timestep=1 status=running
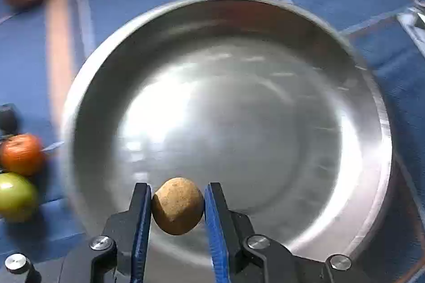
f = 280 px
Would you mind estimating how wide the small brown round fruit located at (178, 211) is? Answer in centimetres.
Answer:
Around 2.4cm.
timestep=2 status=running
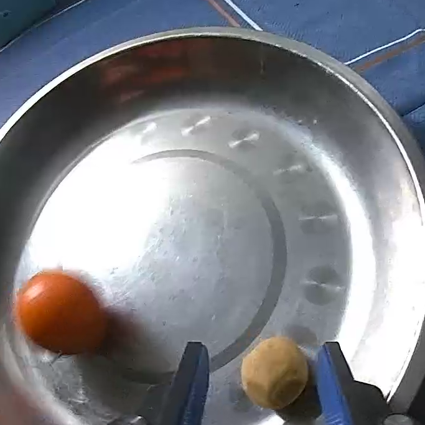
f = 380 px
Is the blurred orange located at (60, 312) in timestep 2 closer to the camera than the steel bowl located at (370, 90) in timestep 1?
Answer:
Yep.
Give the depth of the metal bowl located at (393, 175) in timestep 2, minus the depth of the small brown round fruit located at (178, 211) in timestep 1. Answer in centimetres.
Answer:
3.9cm.
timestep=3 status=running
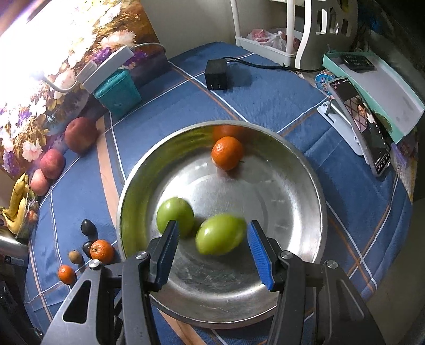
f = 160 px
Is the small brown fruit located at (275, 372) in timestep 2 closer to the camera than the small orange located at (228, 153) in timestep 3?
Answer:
Yep.
